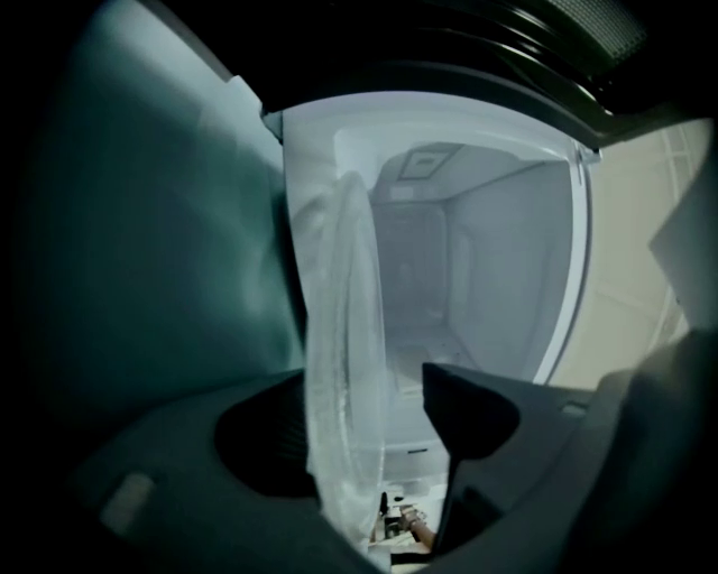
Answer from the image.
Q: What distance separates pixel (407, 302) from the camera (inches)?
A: The depth is 15.2 inches.
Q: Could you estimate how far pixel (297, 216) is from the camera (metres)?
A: Roughly 0.094 metres from the viewpoint.
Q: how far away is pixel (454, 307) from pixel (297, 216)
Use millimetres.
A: About 352 millimetres.
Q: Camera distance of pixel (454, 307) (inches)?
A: 13.5 inches.
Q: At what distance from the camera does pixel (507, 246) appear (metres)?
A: That's 0.176 metres.
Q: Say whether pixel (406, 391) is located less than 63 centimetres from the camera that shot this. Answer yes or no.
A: yes
